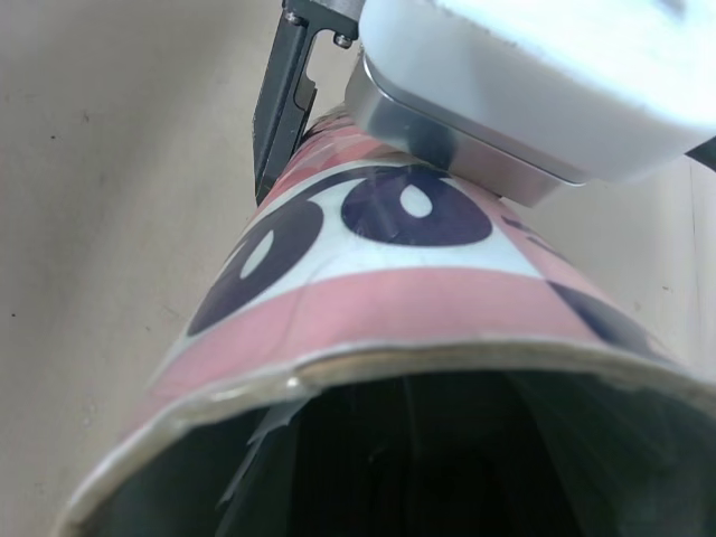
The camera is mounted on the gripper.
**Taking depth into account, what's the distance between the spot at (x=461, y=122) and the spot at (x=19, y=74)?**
approx. 0.189 meters

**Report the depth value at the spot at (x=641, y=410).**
approx. 0.068 meters

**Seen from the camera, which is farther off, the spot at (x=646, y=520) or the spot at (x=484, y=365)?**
the spot at (x=646, y=520)

